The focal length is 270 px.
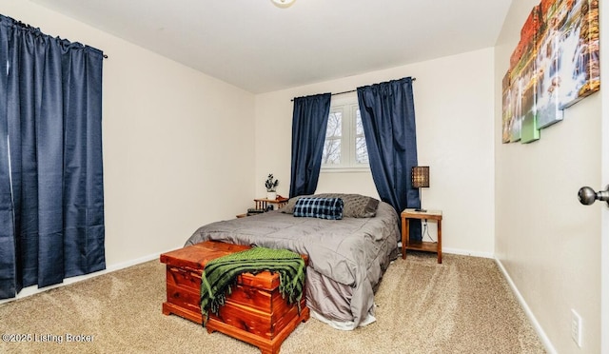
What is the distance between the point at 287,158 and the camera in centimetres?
440

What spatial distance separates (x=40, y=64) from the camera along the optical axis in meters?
2.19

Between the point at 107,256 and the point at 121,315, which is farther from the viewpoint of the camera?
the point at 107,256

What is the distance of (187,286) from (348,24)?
8.53 ft

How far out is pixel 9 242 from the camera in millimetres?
1973

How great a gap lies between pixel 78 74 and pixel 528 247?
3844mm

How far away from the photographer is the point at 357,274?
1692 millimetres

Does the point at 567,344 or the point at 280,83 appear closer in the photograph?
the point at 567,344

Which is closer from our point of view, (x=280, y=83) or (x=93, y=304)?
(x=93, y=304)

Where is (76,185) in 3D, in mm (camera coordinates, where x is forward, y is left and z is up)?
(2377, 2027, -72)

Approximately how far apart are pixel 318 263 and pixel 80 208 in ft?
7.25

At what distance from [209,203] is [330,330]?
8.88ft

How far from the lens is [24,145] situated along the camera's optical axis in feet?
6.84

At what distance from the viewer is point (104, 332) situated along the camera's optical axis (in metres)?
1.65

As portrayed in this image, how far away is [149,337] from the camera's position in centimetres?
161

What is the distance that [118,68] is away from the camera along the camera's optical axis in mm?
2777

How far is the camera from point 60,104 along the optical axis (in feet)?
7.45

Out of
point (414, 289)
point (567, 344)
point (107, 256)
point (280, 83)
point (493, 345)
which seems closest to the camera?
point (567, 344)

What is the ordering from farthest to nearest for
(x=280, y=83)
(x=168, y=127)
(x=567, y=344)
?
(x=280, y=83) > (x=168, y=127) > (x=567, y=344)

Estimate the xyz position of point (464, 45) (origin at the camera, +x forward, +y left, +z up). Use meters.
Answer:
(2.98, -1.79, 1.47)

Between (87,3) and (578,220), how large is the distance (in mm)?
3564

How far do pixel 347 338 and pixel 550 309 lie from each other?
111cm

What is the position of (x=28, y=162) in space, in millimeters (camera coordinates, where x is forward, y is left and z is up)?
(2104, 2176, 116)
